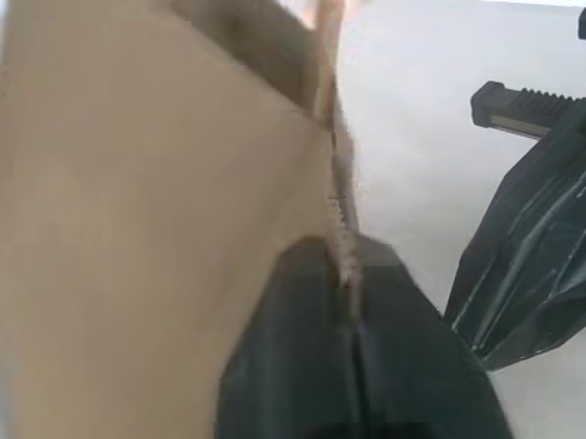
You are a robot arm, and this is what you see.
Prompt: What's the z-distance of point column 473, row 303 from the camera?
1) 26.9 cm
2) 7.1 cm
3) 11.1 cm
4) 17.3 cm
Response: 3

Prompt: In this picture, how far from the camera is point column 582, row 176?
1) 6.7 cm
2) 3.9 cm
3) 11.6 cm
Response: 3

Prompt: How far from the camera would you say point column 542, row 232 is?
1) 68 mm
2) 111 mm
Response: 2

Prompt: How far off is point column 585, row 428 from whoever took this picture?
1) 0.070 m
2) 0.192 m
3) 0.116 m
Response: 2

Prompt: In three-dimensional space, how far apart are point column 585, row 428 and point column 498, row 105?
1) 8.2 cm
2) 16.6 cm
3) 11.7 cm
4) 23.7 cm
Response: 3

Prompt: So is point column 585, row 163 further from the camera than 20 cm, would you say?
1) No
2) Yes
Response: 1

